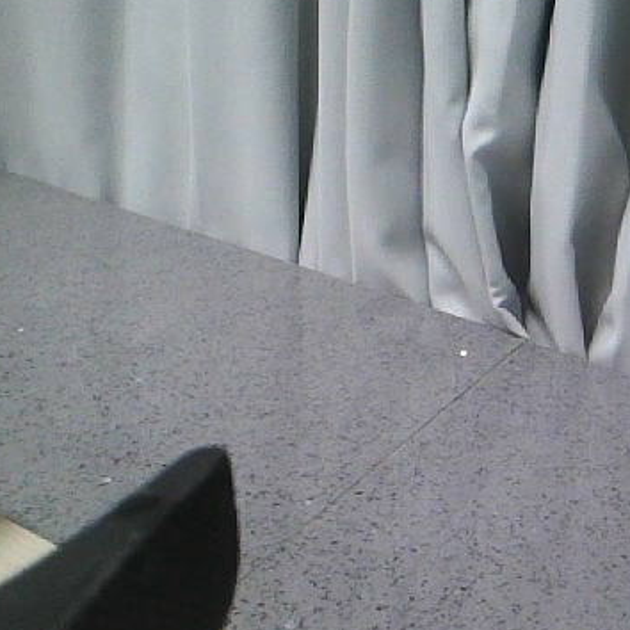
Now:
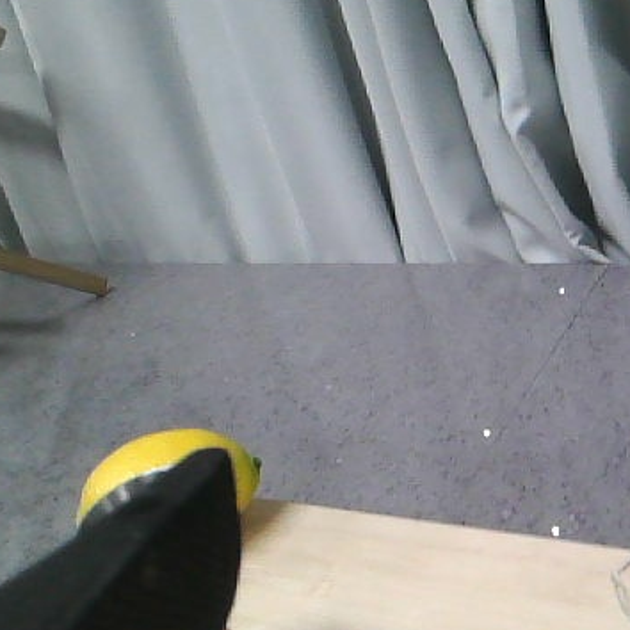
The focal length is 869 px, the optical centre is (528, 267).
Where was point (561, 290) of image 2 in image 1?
[462, 352]
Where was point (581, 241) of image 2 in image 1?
[503, 303]
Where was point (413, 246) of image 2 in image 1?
[313, 248]
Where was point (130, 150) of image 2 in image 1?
[27, 34]
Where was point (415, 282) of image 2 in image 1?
[299, 289]
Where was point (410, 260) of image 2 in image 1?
[303, 263]
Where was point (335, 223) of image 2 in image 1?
[233, 192]
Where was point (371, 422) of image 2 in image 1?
[170, 441]
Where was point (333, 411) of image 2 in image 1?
[130, 413]
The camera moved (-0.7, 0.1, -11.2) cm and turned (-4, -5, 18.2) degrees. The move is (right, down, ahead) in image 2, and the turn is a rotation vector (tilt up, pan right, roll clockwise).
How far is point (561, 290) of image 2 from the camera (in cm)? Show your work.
Match in image 1: (462, 352)
Lens distortion: small
Without the rotation = (462, 352) rotated by (4, 5, -18.2) degrees = (557, 296)
Shift in y = 296 − 290 = 6 px, too small to triangulate
Estimated depth ≈ 69.0 cm
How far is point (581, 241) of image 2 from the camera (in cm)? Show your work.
Match in image 1: (503, 303)
Lens distortion: small
Without the rotation = (503, 303) rotated by (4, 5, -18.2) degrees = (581, 237)
Shift in y = 237 − 241 = -4 px, too small to triangulate
Estimated depth ≈ 71.4 cm
